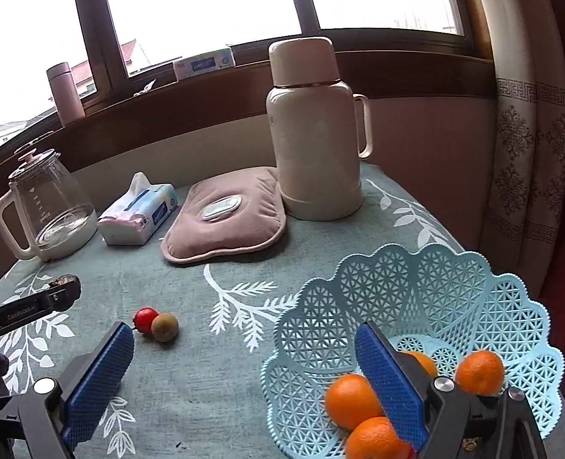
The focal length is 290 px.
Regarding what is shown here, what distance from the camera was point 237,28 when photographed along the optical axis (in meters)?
0.619

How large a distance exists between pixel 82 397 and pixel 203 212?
35.6 cm

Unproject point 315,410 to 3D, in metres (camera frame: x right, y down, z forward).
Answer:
(0.026, 0.121, 0.168)

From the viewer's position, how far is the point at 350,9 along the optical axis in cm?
60.1

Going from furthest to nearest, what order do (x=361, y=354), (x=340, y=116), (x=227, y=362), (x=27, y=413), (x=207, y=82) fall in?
(x=207, y=82) > (x=340, y=116) > (x=227, y=362) > (x=361, y=354) > (x=27, y=413)

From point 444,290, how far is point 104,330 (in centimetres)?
35.9

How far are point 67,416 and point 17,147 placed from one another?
982mm

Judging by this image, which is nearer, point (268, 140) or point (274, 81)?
point (274, 81)

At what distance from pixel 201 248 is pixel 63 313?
0.218m

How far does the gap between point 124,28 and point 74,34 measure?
0.168 m

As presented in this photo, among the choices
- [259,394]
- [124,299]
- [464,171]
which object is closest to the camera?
[259,394]

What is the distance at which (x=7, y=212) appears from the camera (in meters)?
0.563

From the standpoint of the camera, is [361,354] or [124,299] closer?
[361,354]

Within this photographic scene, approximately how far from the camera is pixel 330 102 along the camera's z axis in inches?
13.16

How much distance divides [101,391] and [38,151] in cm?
75.4

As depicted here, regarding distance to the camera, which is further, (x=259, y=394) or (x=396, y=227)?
(x=396, y=227)

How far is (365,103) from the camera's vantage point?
0.397 meters

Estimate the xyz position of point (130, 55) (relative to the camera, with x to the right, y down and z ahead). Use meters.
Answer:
(-0.388, -0.481, 0.603)

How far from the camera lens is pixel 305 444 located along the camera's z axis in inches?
5.38

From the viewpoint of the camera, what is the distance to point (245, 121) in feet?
1.952

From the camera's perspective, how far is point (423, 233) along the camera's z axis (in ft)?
1.084

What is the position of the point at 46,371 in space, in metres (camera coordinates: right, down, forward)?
(-0.261, 0.160, 0.216)

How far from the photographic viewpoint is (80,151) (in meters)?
0.552
